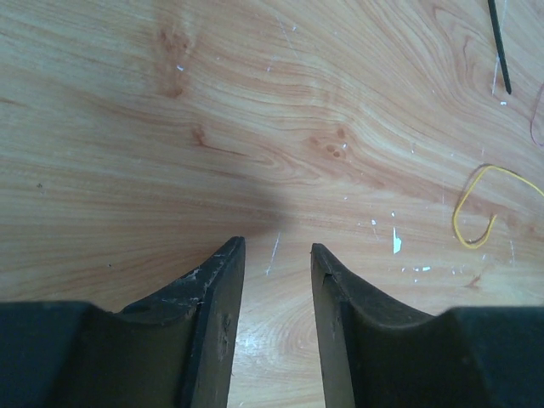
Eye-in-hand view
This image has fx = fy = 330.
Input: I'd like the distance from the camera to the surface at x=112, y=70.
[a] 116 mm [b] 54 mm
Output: a
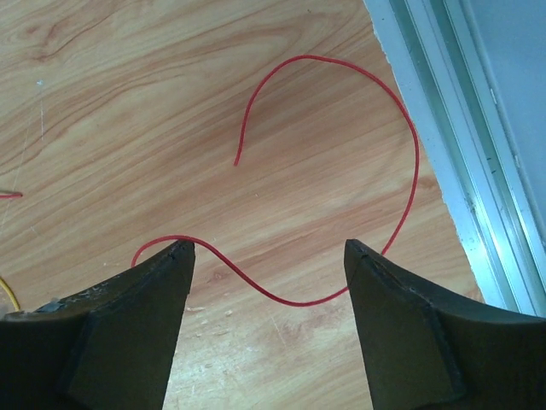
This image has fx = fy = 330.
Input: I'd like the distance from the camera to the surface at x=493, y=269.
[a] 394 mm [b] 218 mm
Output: b
